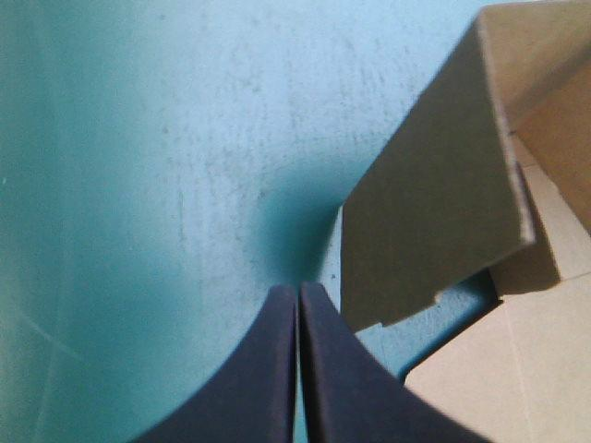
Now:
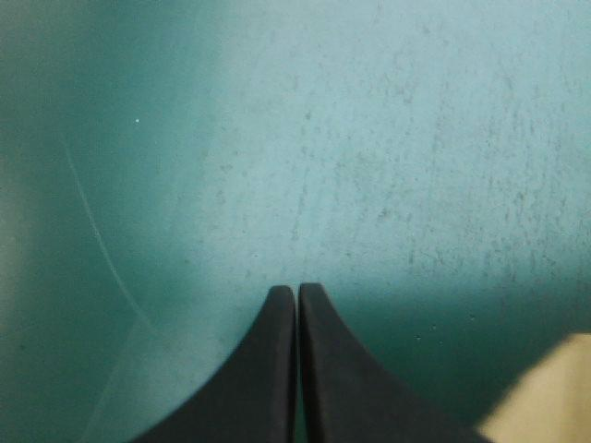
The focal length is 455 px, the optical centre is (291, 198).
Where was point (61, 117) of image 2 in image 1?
out of view
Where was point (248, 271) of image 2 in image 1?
[147, 281]
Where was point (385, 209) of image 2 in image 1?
[262, 190]
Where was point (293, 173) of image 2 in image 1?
[165, 184]
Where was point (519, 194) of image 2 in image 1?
[384, 140]
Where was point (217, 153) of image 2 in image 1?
[88, 188]
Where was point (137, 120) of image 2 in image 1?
[3, 181]
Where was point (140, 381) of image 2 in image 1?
[73, 403]
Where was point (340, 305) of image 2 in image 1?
[242, 285]
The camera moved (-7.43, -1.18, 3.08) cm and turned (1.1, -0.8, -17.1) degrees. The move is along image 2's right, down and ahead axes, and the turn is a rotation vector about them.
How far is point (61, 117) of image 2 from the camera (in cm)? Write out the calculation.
Same point in image 1: out of view, so can't triangulate
Depth: about 23.4 cm
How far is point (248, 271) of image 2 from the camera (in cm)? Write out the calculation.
Same point in image 1: (147, 281)
Lens distortion: small
With the camera's turn undone = (147, 281) rotated by (-1.1, 0.8, 17.1) degrees = (134, 244)
Shift in x = 134 - 248 = -114 px
Pixels from centre = 134 - 291 = -157 px
Depth = (focal length * move right - pixels from centre * move ahead) / shift = (455 * (-7.43) - (-157) * 3.08) / (-114) = (-3380.65 - (-483.56)) / (-114) = -2897.09 / (-114) = 25.4 cm
